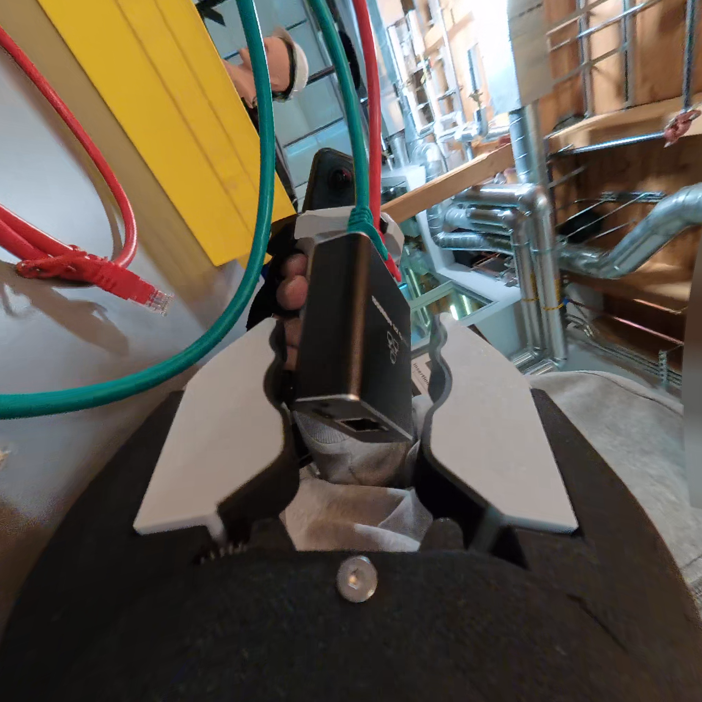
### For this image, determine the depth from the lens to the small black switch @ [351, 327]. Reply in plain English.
Estimated at 107 millimetres.

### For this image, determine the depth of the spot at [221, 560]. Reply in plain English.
Estimated at 53 millimetres.

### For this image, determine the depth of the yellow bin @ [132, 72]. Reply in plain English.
Estimated at 280 millimetres.

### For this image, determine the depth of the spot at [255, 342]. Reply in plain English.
Estimated at 112 millimetres.

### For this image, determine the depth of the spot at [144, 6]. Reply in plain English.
Estimated at 262 millimetres.

